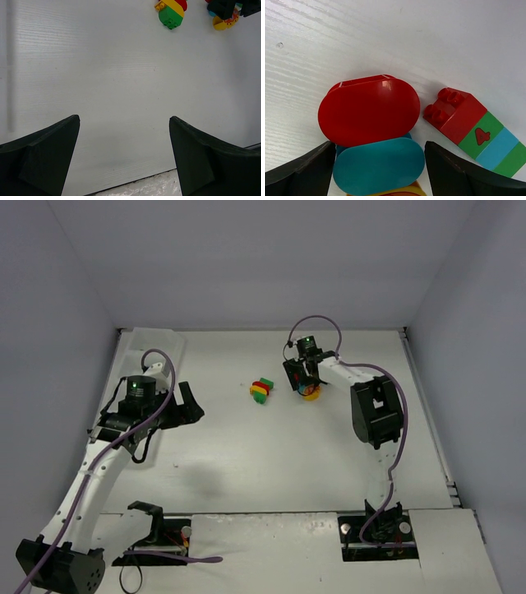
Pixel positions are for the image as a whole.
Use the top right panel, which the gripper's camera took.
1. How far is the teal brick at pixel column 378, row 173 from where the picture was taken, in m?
0.129m.
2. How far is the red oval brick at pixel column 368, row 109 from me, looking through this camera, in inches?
4.6in.
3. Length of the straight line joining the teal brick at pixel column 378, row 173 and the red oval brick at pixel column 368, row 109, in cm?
4.4cm.
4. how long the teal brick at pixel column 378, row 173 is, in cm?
6.1cm.
